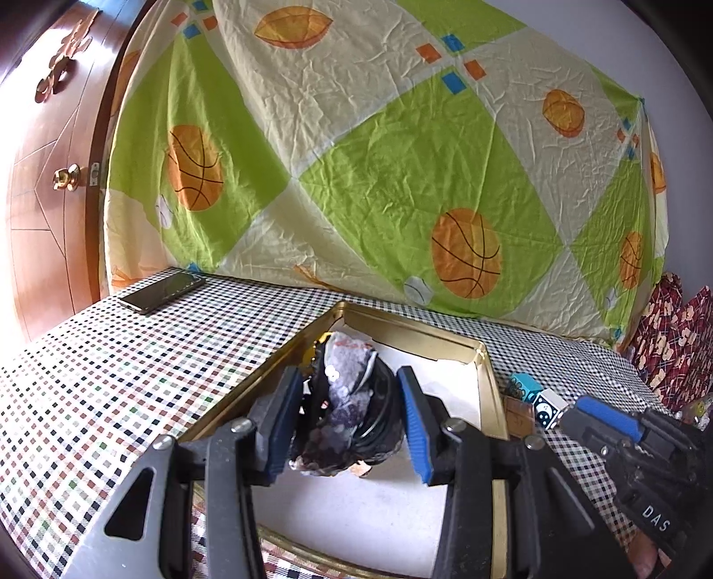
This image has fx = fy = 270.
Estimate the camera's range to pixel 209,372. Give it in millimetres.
247 millimetres
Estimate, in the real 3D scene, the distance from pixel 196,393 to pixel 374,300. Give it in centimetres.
36.8 centimetres
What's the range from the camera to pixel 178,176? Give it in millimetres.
380 millimetres
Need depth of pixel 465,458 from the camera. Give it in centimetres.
6.2 centimetres
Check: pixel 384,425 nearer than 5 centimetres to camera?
no
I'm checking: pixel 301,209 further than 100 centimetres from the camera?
no
